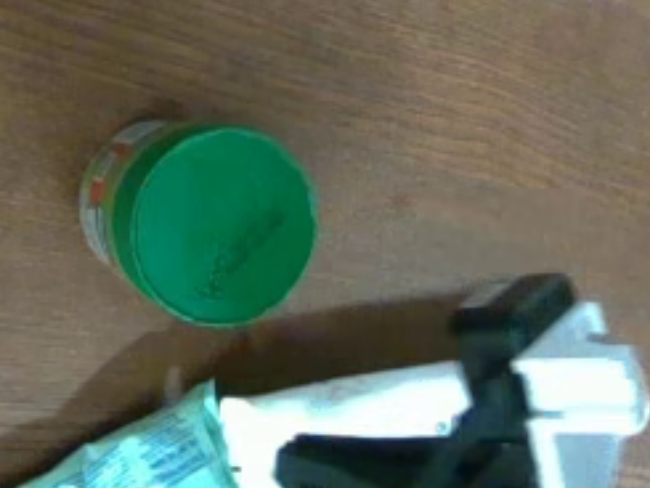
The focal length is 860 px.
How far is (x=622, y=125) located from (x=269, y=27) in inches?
8.34

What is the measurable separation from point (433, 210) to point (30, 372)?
0.201 meters

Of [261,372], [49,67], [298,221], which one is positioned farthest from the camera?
[261,372]

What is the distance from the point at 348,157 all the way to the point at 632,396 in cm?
18.3

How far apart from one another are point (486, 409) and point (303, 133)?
17.3 cm

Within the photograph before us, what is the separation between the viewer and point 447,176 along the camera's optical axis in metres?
0.427

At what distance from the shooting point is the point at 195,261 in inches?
11.11

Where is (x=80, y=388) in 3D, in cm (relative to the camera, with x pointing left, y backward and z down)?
(10.2, -35.7, 6.0)

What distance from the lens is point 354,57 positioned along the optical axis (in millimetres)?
395

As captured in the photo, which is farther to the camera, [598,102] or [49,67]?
[598,102]

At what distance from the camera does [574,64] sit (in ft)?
1.490

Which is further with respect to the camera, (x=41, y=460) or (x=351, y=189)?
(x=351, y=189)

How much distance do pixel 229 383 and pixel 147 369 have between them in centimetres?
3.9

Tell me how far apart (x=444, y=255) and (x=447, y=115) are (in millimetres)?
69

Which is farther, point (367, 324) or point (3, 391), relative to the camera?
point (367, 324)

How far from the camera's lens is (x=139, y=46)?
1.144ft

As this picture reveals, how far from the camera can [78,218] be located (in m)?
0.348

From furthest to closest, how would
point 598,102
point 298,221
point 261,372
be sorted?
1. point 598,102
2. point 261,372
3. point 298,221

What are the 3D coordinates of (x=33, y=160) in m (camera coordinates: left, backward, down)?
(0.117, -0.335, -0.033)

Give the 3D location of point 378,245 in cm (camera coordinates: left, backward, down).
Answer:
(-2.4, -41.4, 0.0)

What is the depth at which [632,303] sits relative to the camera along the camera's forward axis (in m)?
0.493

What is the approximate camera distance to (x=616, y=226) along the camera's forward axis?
48.1 cm

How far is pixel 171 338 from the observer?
1.222 feet
